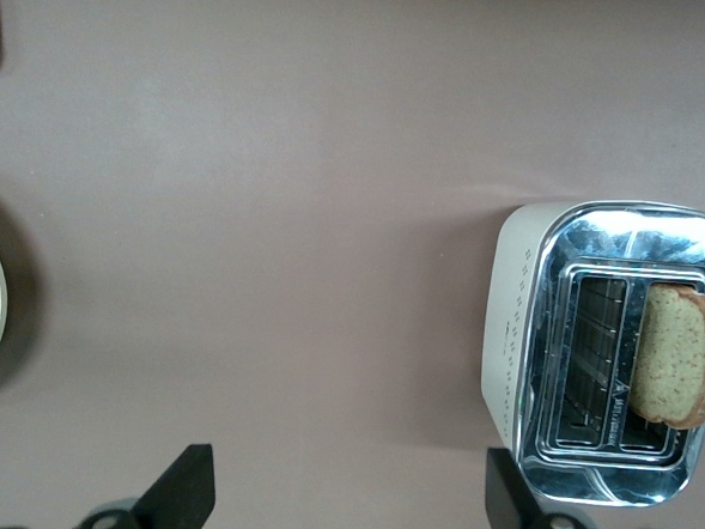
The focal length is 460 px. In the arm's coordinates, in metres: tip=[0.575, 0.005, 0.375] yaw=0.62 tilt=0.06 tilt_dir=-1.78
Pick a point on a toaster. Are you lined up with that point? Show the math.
Toaster: pixel (603, 347)
Where the gripper would land: (385, 291)
Gap right in the image: about 0.180 m
Gap up in the image: about -0.023 m
Image right, in the arm's axes = (cos(yaw), sin(yaw)) = (cos(0.62), sin(0.62)) = (0.814, 0.581)
Image up, in the arm's axes = (-sin(yaw), cos(yaw)) = (-0.581, 0.814)
Move = gap right * image right + gap up * image up = 0.180 * (0.814, 0.581) + (-0.023) * (-0.581, 0.814) = (0.160, 0.086) m
Goal = tip + move = (0.575, 0.005) + (0.160, 0.086) = (0.735, 0.091) m
Distance to move = sqrt(0.160^2 + 0.086^2) = 0.182 m
Lined up (within 0.02 m)? 0.182 >= 0.02, so no
